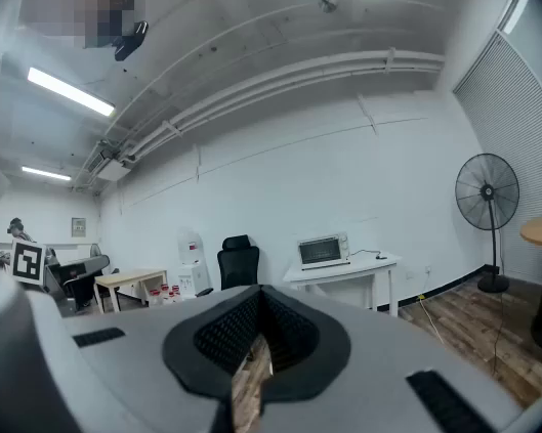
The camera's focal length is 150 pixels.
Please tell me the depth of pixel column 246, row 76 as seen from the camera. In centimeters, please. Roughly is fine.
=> It's about 193 cm away.
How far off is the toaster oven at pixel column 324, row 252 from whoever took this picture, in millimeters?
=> Around 1198 mm.
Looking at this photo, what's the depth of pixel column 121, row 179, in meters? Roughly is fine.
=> Pixel column 121, row 179 sits about 2.91 m away.
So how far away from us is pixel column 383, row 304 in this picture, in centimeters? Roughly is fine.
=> I'd estimate 139 cm.
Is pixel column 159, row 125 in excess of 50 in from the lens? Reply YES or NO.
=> YES
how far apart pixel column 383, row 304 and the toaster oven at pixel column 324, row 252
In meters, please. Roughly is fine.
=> About 1.10 m, straight-line.
